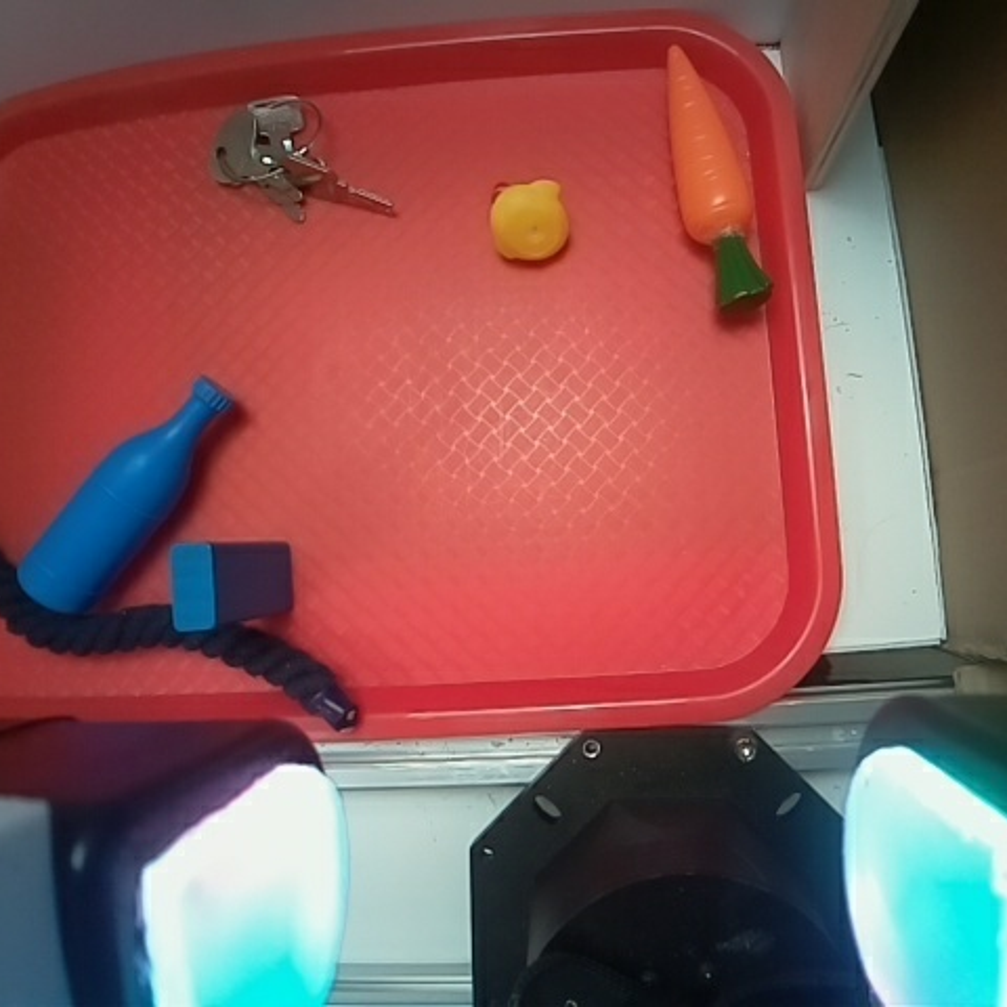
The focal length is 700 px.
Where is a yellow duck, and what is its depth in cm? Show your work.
Pixel: (529, 221)
Opposite edges: (529, 181), (529, 261)
Size in pixels = 261 − 181 = 80 px
True size ≈ 3.2 cm
Distance = focal length × true size ÷ size in pixels = 700 × 3.2 ÷ 80 = 28.0 cm
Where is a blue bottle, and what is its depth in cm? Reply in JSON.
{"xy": [126, 504], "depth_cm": 27.4}
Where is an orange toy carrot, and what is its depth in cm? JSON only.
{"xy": [710, 168], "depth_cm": 27.6}
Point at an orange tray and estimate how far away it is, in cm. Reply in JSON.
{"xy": [563, 525], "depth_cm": 28.9}
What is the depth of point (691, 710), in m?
0.267
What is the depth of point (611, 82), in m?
0.305
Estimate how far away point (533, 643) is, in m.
0.285
